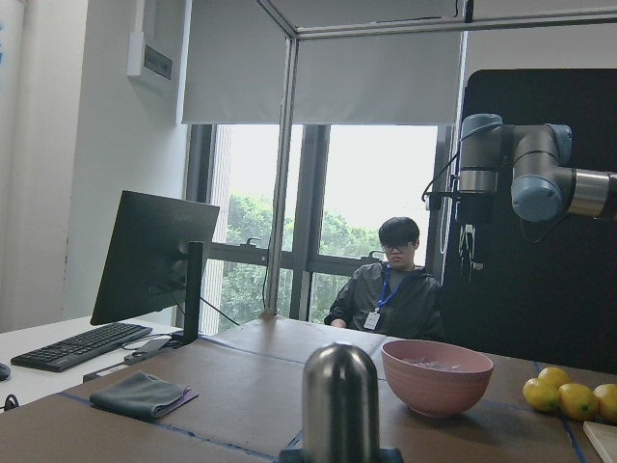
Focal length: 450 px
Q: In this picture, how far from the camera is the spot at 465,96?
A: 235 cm, roughly.
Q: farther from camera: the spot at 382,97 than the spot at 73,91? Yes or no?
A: yes
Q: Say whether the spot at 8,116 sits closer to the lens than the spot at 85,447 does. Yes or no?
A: no
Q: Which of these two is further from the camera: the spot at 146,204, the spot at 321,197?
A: I think the spot at 321,197.
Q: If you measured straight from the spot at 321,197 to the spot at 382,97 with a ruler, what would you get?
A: That's roughly 70 cm.
